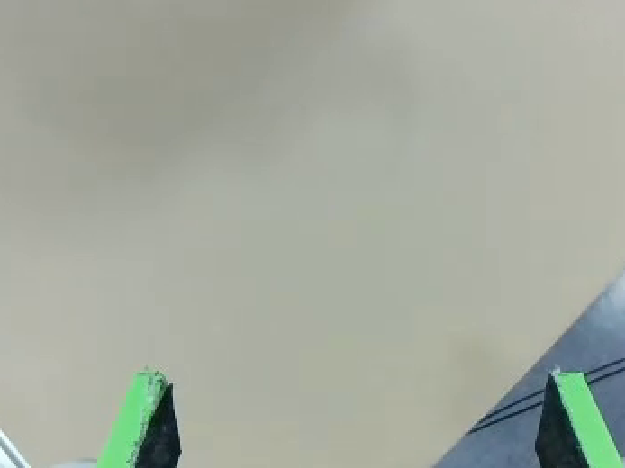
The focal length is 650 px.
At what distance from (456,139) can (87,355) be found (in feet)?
0.839

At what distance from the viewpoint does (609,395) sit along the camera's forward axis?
1.224 m

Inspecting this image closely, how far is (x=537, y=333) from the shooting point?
0.371m

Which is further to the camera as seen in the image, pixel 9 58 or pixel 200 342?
pixel 9 58

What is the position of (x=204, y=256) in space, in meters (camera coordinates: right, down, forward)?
(-0.063, 0.013, 0.377)

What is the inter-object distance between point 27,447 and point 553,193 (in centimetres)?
35.6

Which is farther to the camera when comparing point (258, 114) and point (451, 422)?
point (258, 114)

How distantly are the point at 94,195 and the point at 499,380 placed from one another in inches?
10.42

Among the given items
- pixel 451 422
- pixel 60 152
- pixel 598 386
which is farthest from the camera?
pixel 598 386

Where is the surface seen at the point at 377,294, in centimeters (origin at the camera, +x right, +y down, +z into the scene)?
(3.7, 3.5, 37.5)

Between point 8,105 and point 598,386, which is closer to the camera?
point 8,105

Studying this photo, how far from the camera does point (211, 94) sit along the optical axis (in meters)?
0.393

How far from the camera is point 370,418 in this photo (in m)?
0.364

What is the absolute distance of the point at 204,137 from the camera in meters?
0.388

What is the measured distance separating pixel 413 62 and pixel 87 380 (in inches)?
10.89

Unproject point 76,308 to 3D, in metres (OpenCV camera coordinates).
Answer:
(-0.140, 0.044, 0.372)

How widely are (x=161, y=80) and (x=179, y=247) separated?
106mm

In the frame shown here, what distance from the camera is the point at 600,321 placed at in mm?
1246

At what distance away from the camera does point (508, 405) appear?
1223 mm

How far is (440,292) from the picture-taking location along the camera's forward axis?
1.231ft

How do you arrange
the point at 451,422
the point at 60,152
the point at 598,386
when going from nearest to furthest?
the point at 451,422 → the point at 60,152 → the point at 598,386

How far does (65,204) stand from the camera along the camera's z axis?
0.382 metres

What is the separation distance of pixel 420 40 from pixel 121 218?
0.215 meters
